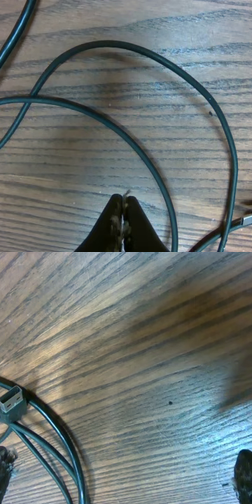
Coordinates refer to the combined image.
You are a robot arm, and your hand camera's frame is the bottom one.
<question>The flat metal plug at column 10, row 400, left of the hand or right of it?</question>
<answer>left</answer>
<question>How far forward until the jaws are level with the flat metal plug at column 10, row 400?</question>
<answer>1.5in</answer>
